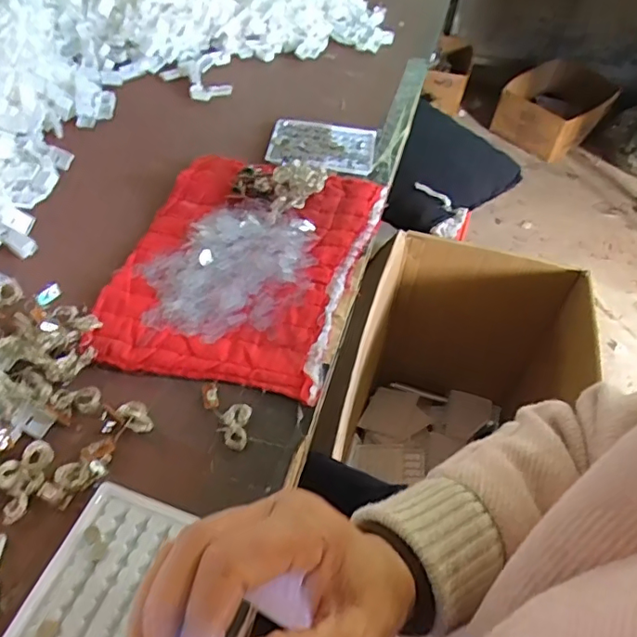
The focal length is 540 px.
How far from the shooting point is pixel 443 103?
225.2cm

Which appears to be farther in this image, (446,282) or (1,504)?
(446,282)

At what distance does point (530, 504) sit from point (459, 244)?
660 mm

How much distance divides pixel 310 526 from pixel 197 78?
71.8 cm

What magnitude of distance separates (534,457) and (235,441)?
21.7 centimetres

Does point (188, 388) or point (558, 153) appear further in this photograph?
point (558, 153)

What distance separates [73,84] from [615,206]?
68.44 inches

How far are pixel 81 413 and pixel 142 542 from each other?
129 mm

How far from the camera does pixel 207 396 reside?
443 millimetres

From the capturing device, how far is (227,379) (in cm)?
46.1

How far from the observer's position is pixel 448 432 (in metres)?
1.167

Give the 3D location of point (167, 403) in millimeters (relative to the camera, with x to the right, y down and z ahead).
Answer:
(-123, 70, 446)

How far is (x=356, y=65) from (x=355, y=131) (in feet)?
0.612

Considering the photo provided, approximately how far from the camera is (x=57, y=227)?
57.0 centimetres

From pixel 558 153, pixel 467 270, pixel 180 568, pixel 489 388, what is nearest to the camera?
pixel 180 568

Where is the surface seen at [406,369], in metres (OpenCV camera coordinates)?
(0.189, 0.109, 1.171)

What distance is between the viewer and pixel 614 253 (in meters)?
1.689

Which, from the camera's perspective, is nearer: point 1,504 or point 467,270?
point 1,504

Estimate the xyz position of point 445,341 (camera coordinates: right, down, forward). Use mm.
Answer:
(256, 46, 1099)

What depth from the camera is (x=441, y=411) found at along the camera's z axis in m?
1.182

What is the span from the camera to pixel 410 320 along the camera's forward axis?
108.0 cm

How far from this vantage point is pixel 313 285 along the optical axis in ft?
1.743

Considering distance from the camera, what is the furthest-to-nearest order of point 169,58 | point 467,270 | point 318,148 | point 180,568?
point 467,270 > point 169,58 > point 318,148 > point 180,568
